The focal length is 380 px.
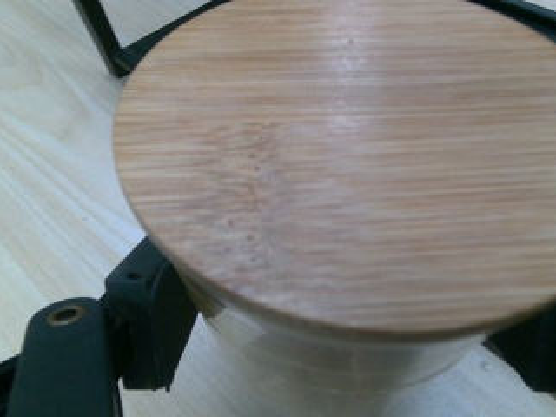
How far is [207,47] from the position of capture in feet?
0.212

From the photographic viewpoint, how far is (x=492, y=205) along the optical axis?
4.6 cm

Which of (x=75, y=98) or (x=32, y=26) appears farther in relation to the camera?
(x=32, y=26)

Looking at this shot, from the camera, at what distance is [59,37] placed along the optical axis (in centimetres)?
25.4

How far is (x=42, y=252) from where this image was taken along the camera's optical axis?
0.164 meters

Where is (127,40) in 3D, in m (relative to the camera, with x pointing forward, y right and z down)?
(0.248, -0.097, -0.109)

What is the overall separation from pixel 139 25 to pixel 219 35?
0.229 metres

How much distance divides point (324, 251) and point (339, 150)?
15 millimetres

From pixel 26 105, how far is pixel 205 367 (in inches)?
7.17

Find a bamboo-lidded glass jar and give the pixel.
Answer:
(376, 157)

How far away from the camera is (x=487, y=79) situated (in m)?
0.059

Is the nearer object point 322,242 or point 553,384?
point 322,242

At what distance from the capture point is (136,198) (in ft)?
0.161

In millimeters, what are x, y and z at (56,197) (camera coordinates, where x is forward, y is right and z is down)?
(180, -103, -5)

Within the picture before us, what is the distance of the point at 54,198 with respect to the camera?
7.06 inches

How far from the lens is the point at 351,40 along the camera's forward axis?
0.064 meters

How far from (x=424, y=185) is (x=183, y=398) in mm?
117

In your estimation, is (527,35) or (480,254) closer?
(480,254)
